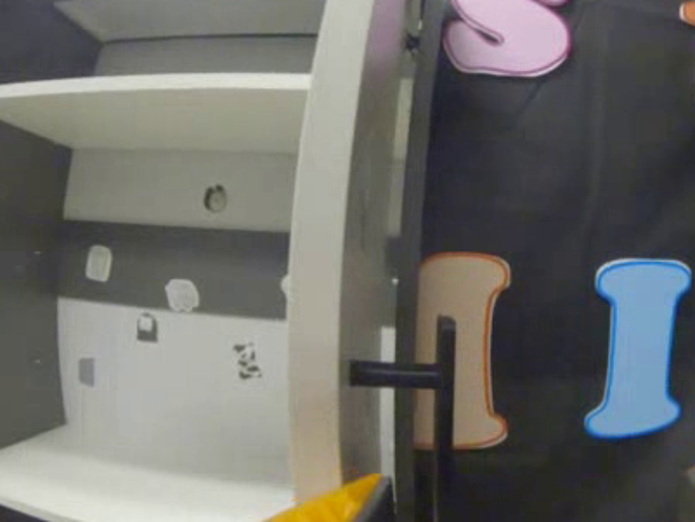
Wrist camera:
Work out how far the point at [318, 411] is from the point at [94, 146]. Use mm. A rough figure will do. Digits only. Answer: 688
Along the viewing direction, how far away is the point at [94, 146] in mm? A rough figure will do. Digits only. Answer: 706
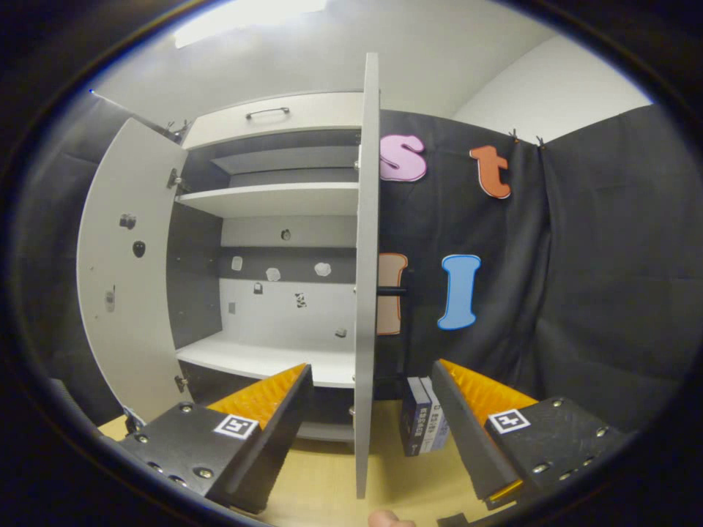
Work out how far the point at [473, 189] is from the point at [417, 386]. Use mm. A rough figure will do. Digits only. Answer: 757
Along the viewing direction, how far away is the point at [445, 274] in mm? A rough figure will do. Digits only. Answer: 744
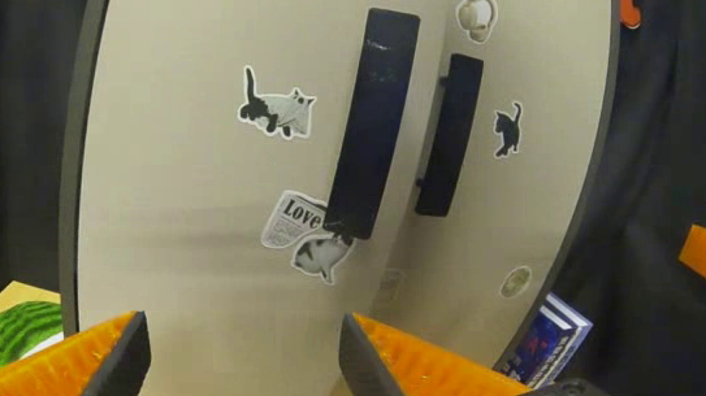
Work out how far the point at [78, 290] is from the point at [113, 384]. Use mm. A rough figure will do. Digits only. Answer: 119
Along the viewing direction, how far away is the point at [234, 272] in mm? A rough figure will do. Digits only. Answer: 179
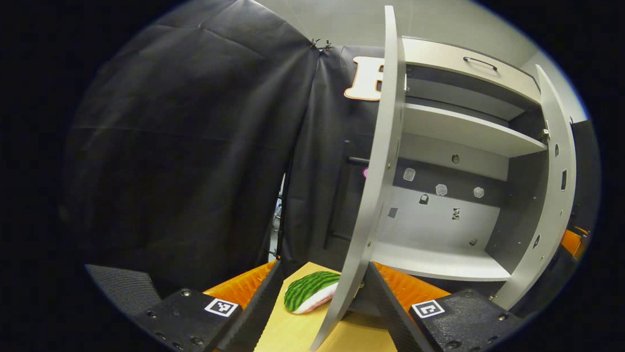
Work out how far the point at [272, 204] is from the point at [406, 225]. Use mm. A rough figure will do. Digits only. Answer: 648
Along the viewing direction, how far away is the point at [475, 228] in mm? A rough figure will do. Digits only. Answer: 449
